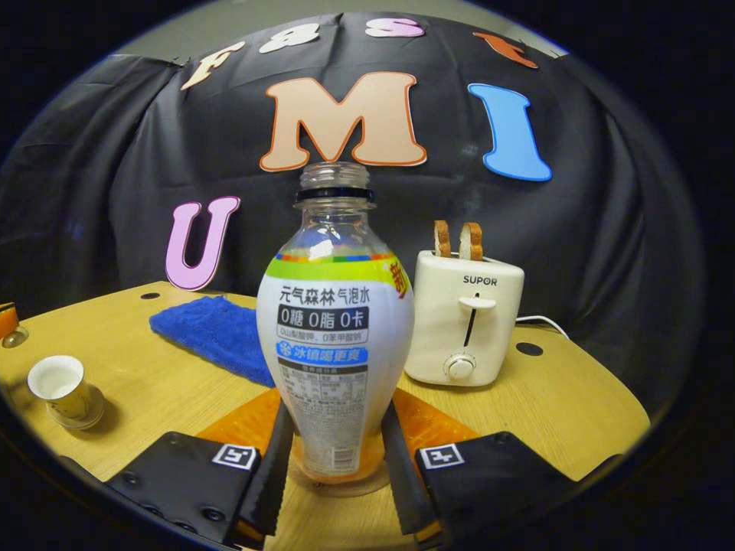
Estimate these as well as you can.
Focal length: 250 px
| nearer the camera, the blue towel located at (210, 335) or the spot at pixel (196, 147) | The blue towel located at (210, 335). |
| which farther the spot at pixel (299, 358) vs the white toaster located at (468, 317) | The white toaster located at (468, 317). |
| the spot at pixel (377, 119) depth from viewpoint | 44.3 cm. |
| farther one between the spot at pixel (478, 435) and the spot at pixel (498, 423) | The spot at pixel (498, 423). |
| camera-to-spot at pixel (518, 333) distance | 44.7 cm. |
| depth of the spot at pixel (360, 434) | 8.9 cm. |
